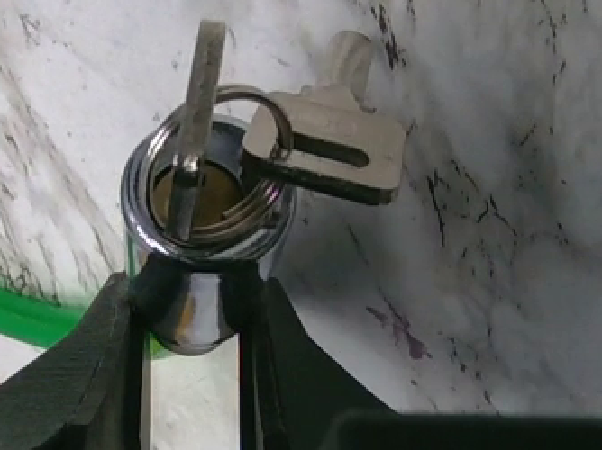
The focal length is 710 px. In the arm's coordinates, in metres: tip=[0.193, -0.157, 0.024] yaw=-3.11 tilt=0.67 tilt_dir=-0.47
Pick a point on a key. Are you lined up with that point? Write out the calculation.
Key: pixel (346, 157)
Spot straight below the gripper: (234, 264)
Gap right in the picture: about 0.036 m
Gap up in the picture: about 0.050 m
Picture right, in the arm's axes = (cos(yaw), sin(yaw)) = (cos(-3.11), sin(-3.11)) = (-1.000, -0.032)
Picture up, in the arm's axes = (-sin(yaw), cos(yaw)) = (0.032, -1.000)
Move = gap right * picture right + gap up * picture up = 0.036 * (-1.000, -0.032) + 0.050 * (0.032, -1.000) = (-0.034, -0.051) m
Target = tip + move = (0.193, -0.157) + (-0.034, -0.051) = (0.159, -0.208) m
Distance to move = sqrt((-0.034)^2 + (-0.051)^2) = 0.061 m
Lined up (within 0.02 m)? 0.061 >= 0.02, so no
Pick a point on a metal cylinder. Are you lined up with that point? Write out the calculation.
Metal cylinder: pixel (195, 292)
Spot straight below the gripper: (234, 264)
Gap right in the picture: about 0.017 m, after correcting for the viewing angle (in raw pixels, the point is left of the landing spot)
Gap up in the picture: about 0.023 m, after correcting for the viewing angle (in raw pixels, the point is below the landing spot)
Picture right, in the arm's axes = (cos(yaw), sin(yaw)) = (cos(-3.11), sin(-3.11)) = (-1.000, -0.032)
Picture up, in the arm's axes = (-sin(yaw), cos(yaw)) = (0.032, -1.000)
Move = gap right * picture right + gap up * picture up = 0.017 * (-1.000, -0.032) + 0.023 * (0.032, -1.000) = (-0.016, -0.024) m
Target = tip + move = (0.193, -0.157) + (-0.016, -0.024) = (0.177, -0.181) m
Distance to move = sqrt((-0.016)^2 + (-0.024)^2) = 0.029 m
Lined up (within 0.02 m)? 0.029 >= 0.02, so no
